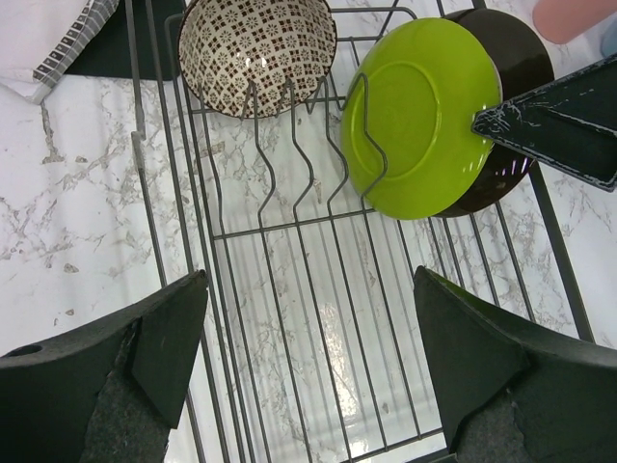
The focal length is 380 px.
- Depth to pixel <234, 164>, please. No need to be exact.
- It's 34 centimetres away.
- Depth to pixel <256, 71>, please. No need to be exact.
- It's 32 centimetres away.
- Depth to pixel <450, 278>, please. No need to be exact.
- It's 36 centimetres away.
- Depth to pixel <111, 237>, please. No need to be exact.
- It's 30 centimetres away.
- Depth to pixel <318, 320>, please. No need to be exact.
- It's 33 centimetres away.
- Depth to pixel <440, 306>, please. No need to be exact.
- It's 12 centimetres away.
